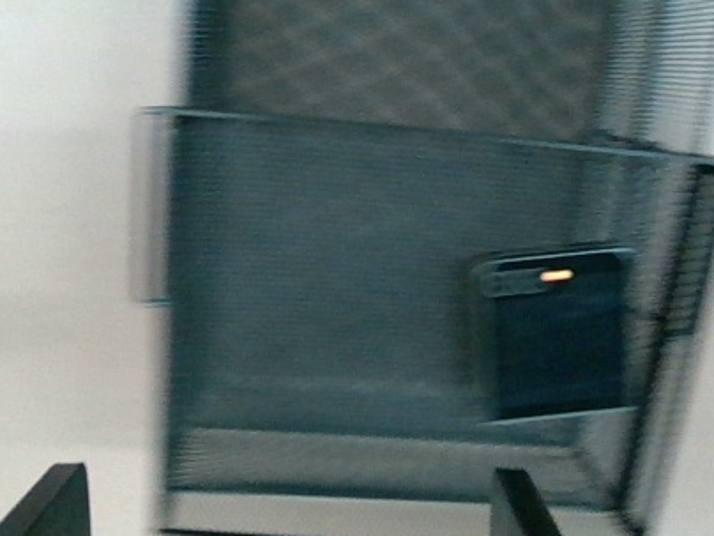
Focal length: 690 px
Query: Need depth of the phone from the camera. (in cm) Roughly is fine.
Result: approx. 31 cm
Query: Operator check: the phone left or right of TCP?
Result: right
